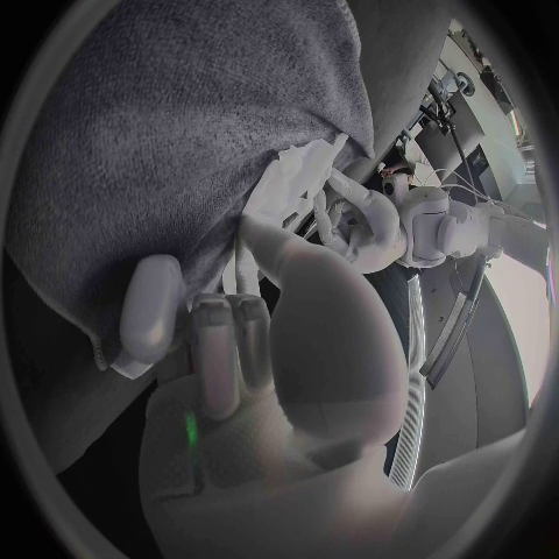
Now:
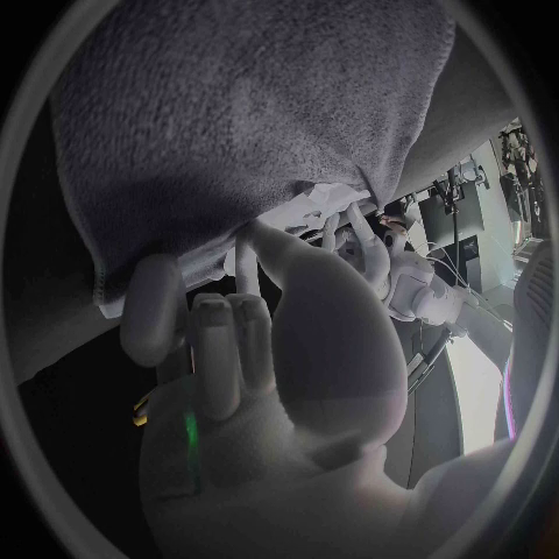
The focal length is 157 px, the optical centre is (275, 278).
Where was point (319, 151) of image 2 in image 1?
[238, 118]
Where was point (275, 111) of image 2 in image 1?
[142, 115]
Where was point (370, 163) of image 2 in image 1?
[312, 95]
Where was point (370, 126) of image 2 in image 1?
[280, 50]
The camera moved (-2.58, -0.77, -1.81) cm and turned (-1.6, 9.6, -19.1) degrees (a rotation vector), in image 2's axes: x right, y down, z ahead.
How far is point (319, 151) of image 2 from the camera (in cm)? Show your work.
Same point in image 1: (238, 118)
Lens distortion: too large to triangulate
Estimated depth ≈ 6.3 cm
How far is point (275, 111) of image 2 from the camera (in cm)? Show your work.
Same point in image 1: (142, 115)
Lens distortion: too large to triangulate
Estimated depth ≈ 3.6 cm
